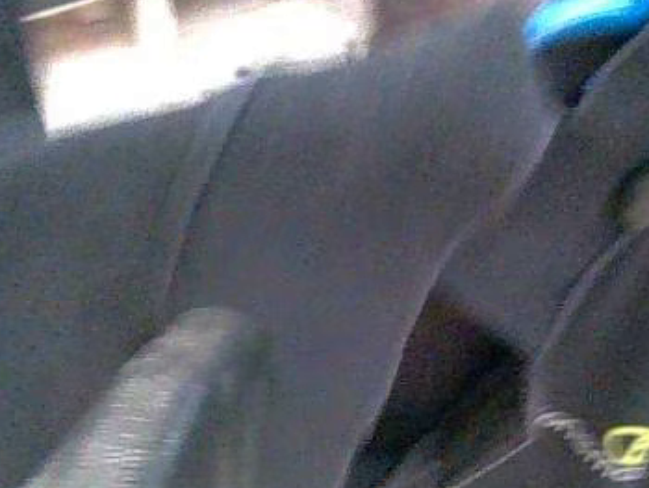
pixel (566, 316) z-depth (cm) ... 21.3
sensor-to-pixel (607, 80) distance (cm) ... 18.7
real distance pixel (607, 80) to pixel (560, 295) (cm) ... 6.1
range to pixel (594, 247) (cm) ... 20.8
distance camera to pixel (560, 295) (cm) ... 21.0
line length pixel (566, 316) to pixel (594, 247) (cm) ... 2.2
